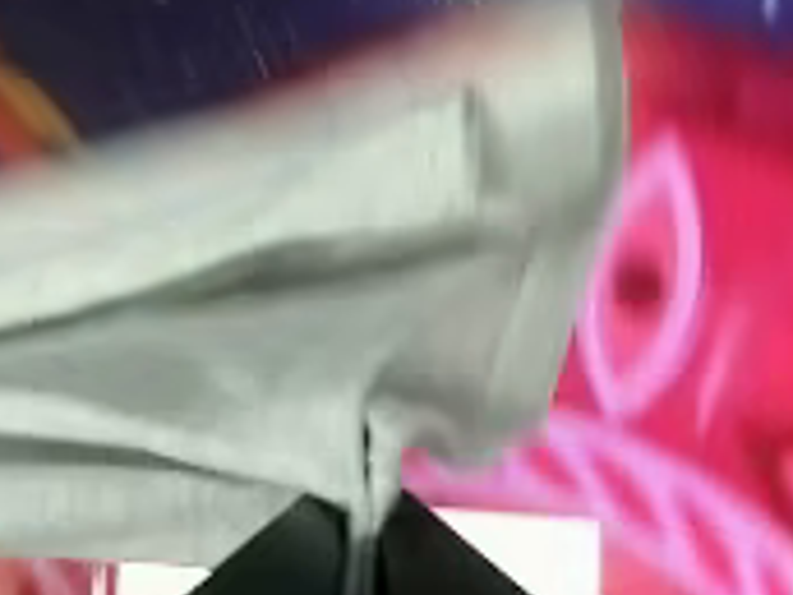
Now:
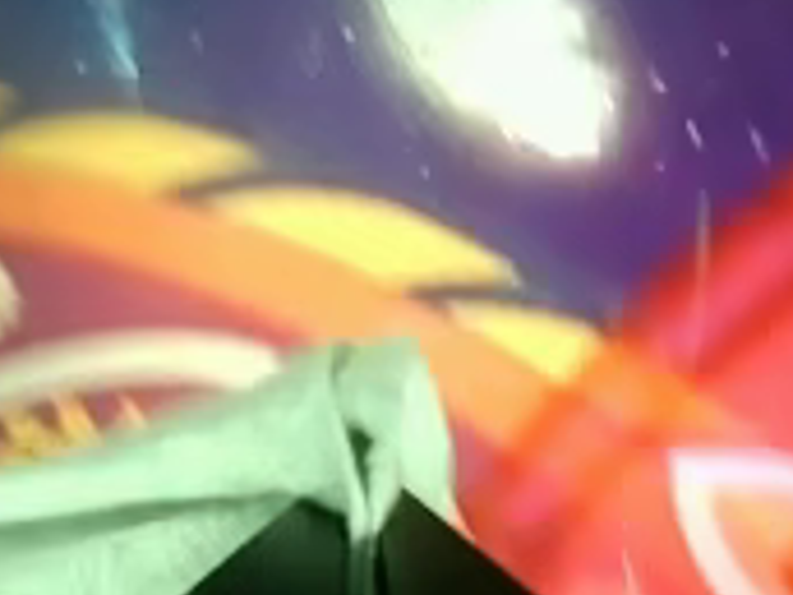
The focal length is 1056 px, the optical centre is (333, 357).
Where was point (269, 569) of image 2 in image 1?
on the gripper
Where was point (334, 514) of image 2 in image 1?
on the gripper
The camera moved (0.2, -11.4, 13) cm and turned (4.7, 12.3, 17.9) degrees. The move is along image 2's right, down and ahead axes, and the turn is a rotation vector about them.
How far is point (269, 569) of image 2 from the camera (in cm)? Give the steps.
In image 1: it moves with the camera, so can't triangulate
Estimated depth ≈ 12.5 cm
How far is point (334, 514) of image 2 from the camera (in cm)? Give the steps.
In image 1: it moves with the camera, so can't triangulate
Estimated depth ≈ 14.5 cm
